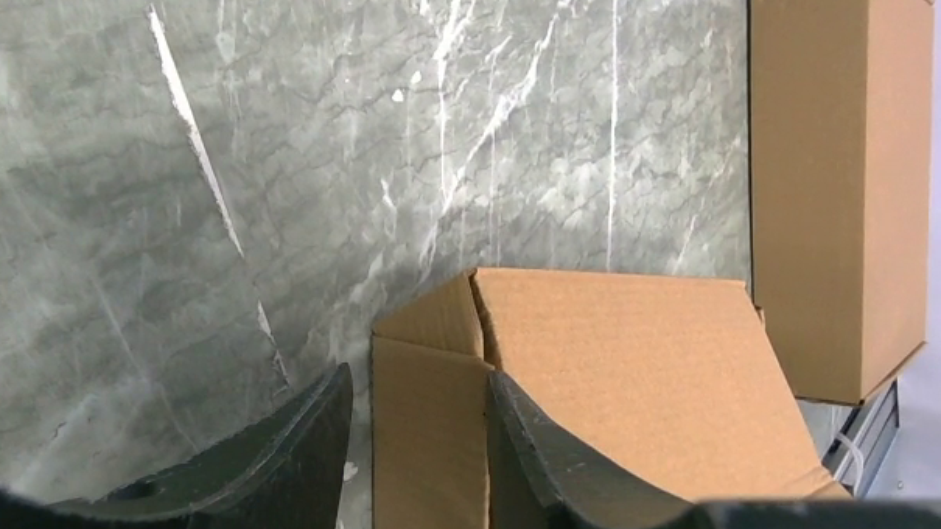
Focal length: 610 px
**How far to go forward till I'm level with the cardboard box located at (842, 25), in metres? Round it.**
Approximately 0.26 m.

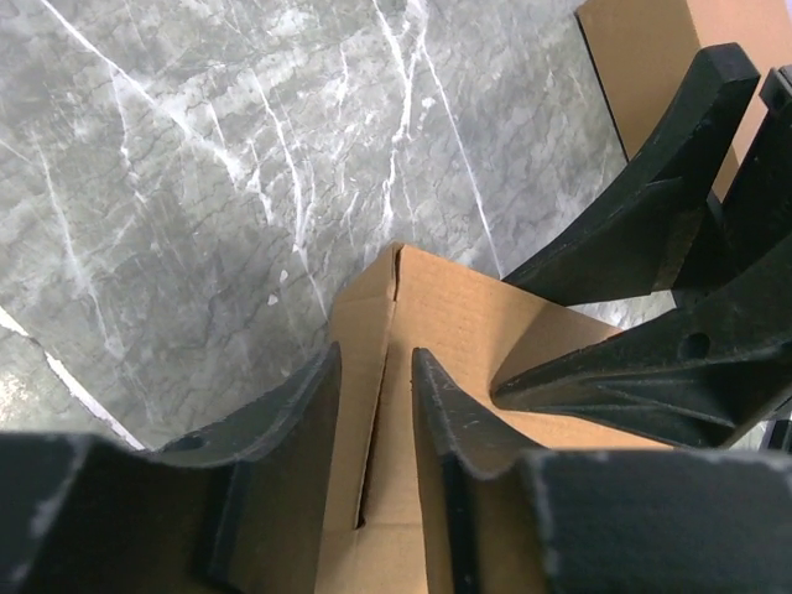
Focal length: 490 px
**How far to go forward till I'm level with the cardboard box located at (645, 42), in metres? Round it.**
Approximately 0.24 m.

